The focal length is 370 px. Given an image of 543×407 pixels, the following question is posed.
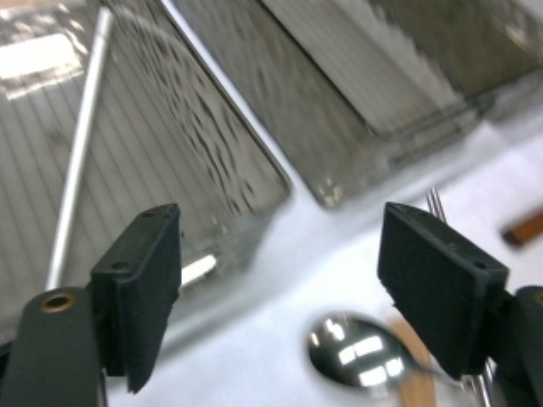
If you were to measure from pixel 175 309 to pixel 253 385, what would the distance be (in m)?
0.055

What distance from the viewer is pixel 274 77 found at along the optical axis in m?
0.228

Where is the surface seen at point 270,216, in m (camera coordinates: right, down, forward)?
(-0.001, 0.005, 0.150)

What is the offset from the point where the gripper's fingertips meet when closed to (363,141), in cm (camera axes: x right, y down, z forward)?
(4.1, -3.8, 6.9)

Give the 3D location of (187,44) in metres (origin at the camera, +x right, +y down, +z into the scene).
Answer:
(-0.043, -0.080, 0.184)

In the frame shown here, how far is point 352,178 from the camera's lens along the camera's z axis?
0.210 m

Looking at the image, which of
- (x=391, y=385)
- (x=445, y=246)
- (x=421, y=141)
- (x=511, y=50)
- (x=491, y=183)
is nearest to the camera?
(x=445, y=246)

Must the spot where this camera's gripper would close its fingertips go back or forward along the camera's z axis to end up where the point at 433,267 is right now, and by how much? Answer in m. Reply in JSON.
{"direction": "back", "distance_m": 0.033}

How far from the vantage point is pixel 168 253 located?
0.284ft

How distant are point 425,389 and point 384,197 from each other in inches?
4.73

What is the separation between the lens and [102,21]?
0.274 metres

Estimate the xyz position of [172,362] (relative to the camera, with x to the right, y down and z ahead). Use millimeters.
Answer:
(-49, 79, 179)

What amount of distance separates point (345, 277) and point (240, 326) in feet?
0.229

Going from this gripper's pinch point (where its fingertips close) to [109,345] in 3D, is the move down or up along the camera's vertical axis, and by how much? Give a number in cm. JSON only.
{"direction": "down", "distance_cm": 1.9}

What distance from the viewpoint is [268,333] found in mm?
197

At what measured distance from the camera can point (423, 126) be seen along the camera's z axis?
18.8 centimetres

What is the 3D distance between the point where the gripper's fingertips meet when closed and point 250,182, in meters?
0.073

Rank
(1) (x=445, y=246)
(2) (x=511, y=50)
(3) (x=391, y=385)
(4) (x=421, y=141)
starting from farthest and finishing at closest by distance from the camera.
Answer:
1. (2) (x=511, y=50)
2. (4) (x=421, y=141)
3. (3) (x=391, y=385)
4. (1) (x=445, y=246)

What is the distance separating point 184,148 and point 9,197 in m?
0.104

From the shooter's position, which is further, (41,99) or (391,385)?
(41,99)

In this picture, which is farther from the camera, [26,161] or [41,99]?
[41,99]

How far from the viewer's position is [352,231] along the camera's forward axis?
0.783ft

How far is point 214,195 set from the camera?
0.228 m

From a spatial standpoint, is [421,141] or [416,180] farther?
[416,180]

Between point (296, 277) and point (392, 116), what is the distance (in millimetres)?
160

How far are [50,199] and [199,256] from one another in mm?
117

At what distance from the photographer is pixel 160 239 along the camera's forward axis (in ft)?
0.263
